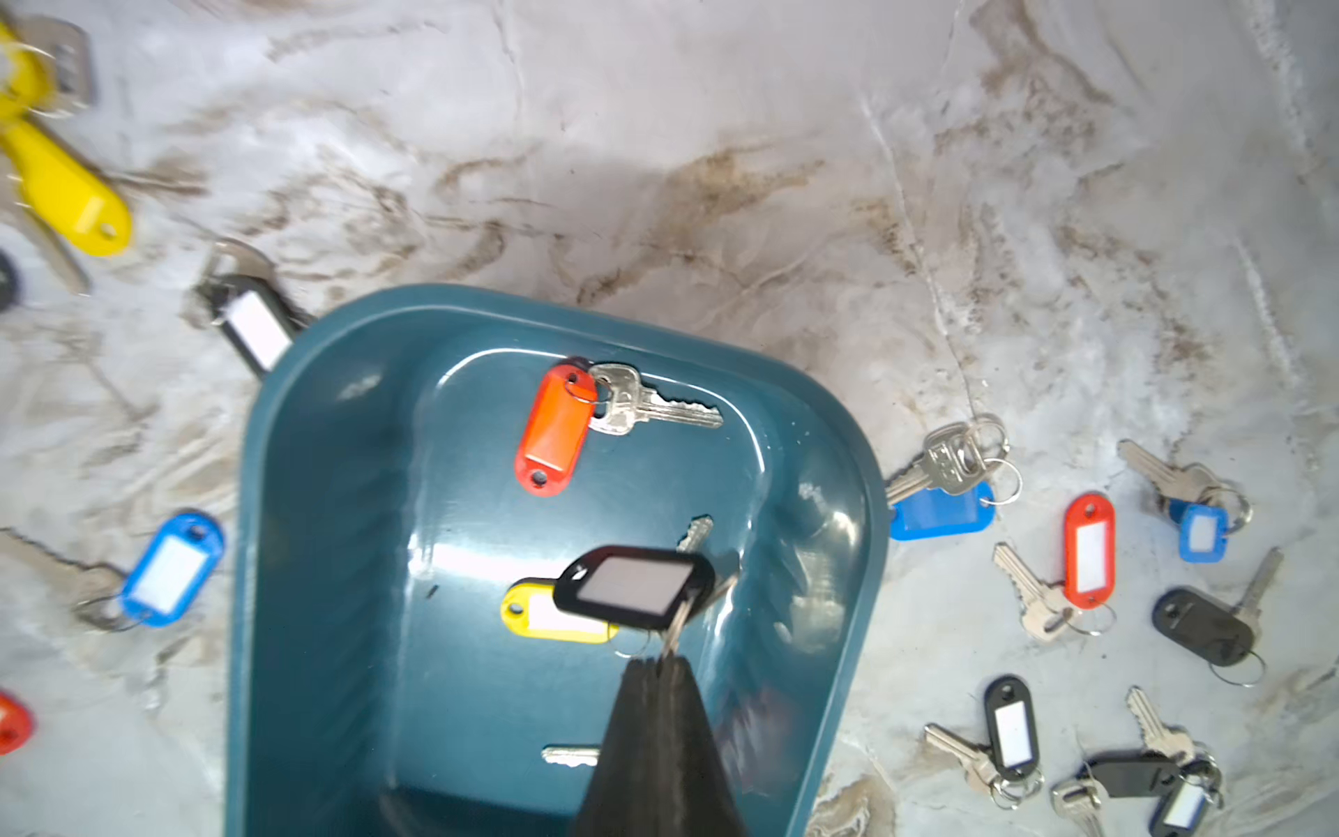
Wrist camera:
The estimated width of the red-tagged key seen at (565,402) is 0.021 m.
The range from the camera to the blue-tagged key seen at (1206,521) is 0.190 m.
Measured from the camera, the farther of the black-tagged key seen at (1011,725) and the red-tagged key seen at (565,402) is the black-tagged key.
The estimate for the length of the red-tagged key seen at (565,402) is 0.049 m.
